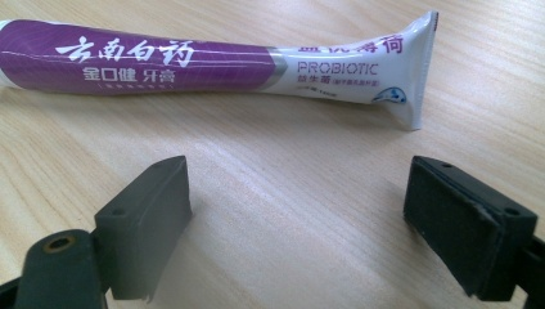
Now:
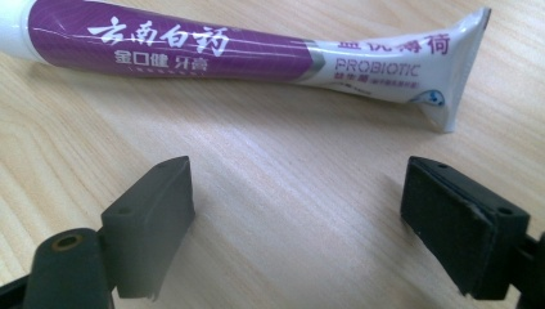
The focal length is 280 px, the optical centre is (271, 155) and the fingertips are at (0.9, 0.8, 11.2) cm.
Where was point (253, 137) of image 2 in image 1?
[225, 147]
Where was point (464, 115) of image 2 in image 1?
[429, 113]
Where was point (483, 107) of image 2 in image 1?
[446, 105]
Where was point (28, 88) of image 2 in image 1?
out of view
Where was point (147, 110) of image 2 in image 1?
[118, 126]
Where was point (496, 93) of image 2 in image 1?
[457, 91]
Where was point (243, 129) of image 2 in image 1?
[215, 139]
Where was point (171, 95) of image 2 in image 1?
[143, 112]
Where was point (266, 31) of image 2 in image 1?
[231, 42]
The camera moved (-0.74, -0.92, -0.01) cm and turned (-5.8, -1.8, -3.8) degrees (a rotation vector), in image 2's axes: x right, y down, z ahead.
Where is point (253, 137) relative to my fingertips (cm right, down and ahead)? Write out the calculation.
Match in image 1: (225, 147)
Lens distortion: small
Corrected for the turn = (225, 147) rotated by (5.8, 1.8, 3.8) degrees = (235, 116)
Disparity in y = 116 - 137 = -21 px
Pixels from centre = 116 - 155 = -39 px
Depth = (focal length × move down - pixels from centre × move ahead) / disparity = (280 × (-0.92) - (-39) × (-0.01)) / (-21) = (-257.6 - 0.39) / (-21) = -257.99 / (-21) = 12.3 cm
Right of the camera = (x - centre x) × depth / focal length = (253 - 271) × 12.3 / 280 = -0.8 cm
Down from the camera = (y - centre y) × depth / focal length = (137 - 155) × 12.3 / 280 = -0.8 cm
From the fingertips = (right, down, depth) - fingertips = (-0.8, -0.8, 12.3) - (0.9, 0.8, 11.2) = (-1.7, -1.6, 1.1) cm
Between the fingers? maybe
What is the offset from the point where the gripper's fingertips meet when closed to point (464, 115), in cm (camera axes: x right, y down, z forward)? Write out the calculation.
Match in image 1: (429, 113)
Lens distortion: small
Corrected for the turn = (429, 113) rotated by (5.8, 1.8, 3.8) degrees = (447, 94)
Disparity in y = 94 - 115 = -21 px
Pixels from centre = 94 - 155 = -61 px
Depth = (focal length × move down - pixels from centre × move ahead) / disparity = (280 × (-0.92) - (-61) × (-0.01)) / (-21) = (-257.6 - 0.61) / (-21) = -258.21 / (-21) = 12.3 cm
Right of the camera = (x - centre x) × depth / focal length = (464 - 271) × 12.3 / 280 = 8.5 cm
Down from the camera = (y - centre y) × depth / focal length = (115 - 155) × 12.3 / 280 = -1.8 cm
From the fingertips = (right, down, depth) - fingertips = (8.5, -1.8, 12.3) - (0.9, 0.8, 11.2) = (7.6, -2.6, 1.1) cm
Between the fingers? no
